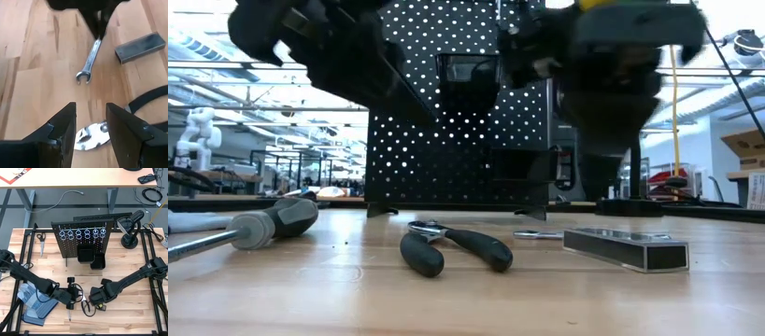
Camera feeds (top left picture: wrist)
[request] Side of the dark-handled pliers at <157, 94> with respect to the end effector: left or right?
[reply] right
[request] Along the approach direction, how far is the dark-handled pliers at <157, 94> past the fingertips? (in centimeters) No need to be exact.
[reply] 8
